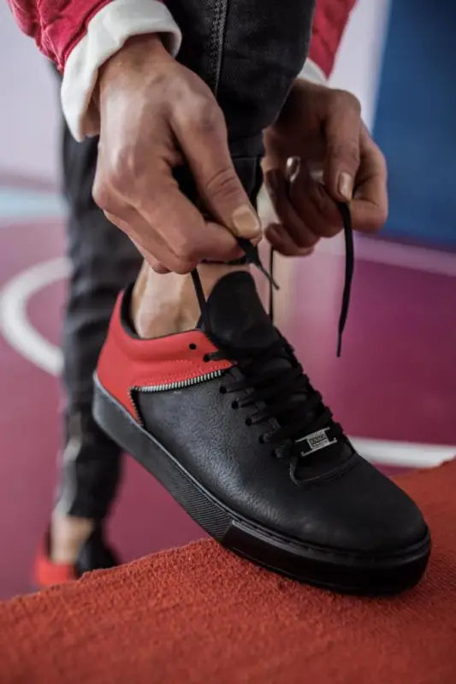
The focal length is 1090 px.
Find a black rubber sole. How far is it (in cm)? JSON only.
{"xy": [250, 530], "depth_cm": 73.0}
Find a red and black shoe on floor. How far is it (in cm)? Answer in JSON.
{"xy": [256, 448], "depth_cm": 74.5}
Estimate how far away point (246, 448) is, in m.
0.747
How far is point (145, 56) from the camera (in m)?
0.706
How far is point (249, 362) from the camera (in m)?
0.774
